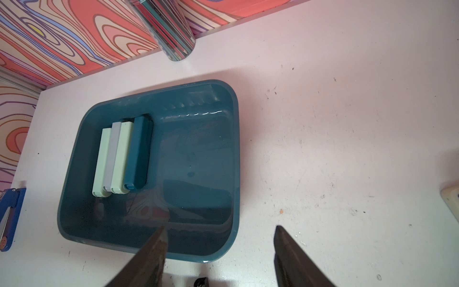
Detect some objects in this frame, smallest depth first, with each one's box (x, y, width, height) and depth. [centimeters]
1. teal plastic tray: [57, 80, 183, 182], 30.5 cm
2. cream plastic object: [111, 122, 22, 72], 32.2 cm
3. cream plastic object: [92, 128, 20, 69], 34.0 cm
4. cream plastic object: [103, 122, 18, 70], 36.2 cm

